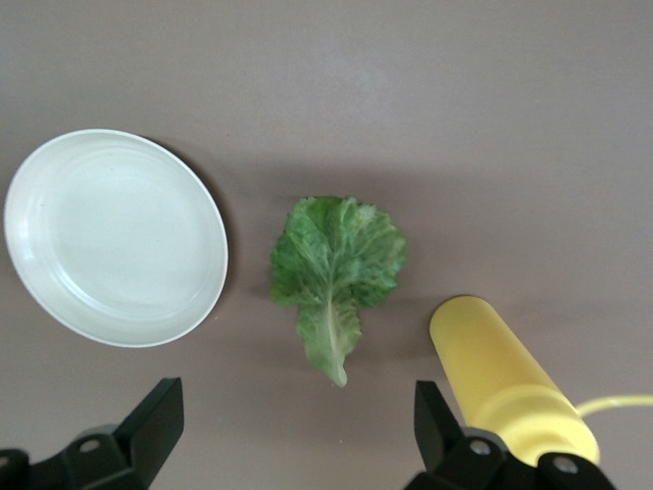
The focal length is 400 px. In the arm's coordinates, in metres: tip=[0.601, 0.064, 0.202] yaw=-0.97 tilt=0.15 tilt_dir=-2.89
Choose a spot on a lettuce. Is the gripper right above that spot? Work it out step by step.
Lettuce: pixel (339, 254)
Where the gripper would land: (325, 260)
Error right in the image ≈ 0.012 m
Error up in the image ≈ 0.005 m
Image right, in the arm's axes = (cos(yaw), sin(yaw)) = (cos(-0.97), sin(-0.97)) = (0.565, -0.825)
Image up, in the arm's axes = (-sin(yaw), cos(yaw)) = (0.825, 0.565)
Move = error right * image right + error up * image up = 0.012 * (0.565, -0.825) + 0.005 * (0.825, 0.565) = (0.011, -0.007) m
Goal = tip + move = (0.601, 0.064) + (0.011, -0.007) = (0.612, 0.057) m
Distance to move = sqrt(0.011^2 + (-0.007)^2) = 0.013 m
Lined up (within 0.02 m)? 0.013 < 0.02, so yes
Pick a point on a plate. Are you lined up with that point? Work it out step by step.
Plate: pixel (116, 237)
Where the gripper would land: (325, 260)
Error right in the image ≈ -0.193 m
Error up in the image ≈ 0.019 m
Image right, in the arm's axes = (cos(yaw), sin(yaw)) = (cos(-0.97), sin(-0.97)) = (0.565, -0.825)
Image up, in the arm's axes = (-sin(yaw), cos(yaw)) = (0.825, 0.565)
Move = error right * image right + error up * image up = -0.193 * (0.565, -0.825) + 0.019 * (0.825, 0.565) = (-0.093, 0.170) m
Goal = tip + move = (0.601, 0.064) + (-0.093, 0.170) = (0.508, 0.234) m
Distance to move = sqrt((-0.093)^2 + 0.170^2) = 0.194 m
Lined up (within 0.02 m)? 0.194 >= 0.02, so no
